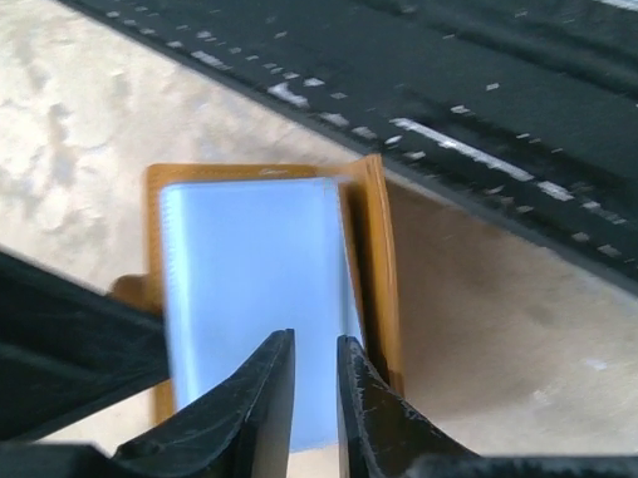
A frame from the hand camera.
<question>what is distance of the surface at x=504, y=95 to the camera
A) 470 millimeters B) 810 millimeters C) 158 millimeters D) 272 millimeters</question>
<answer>C)</answer>
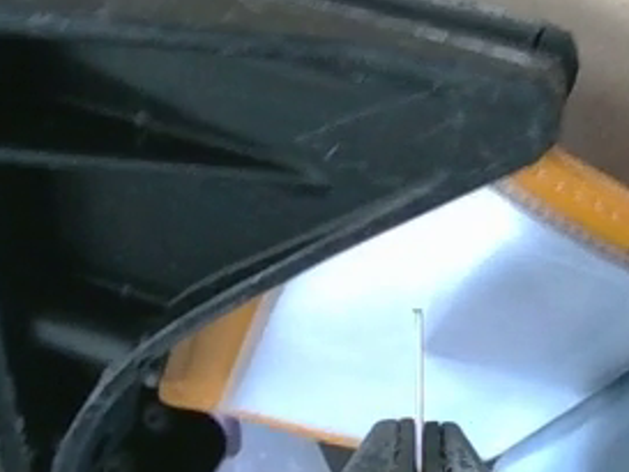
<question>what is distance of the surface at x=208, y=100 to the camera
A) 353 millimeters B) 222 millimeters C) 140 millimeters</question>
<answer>C)</answer>
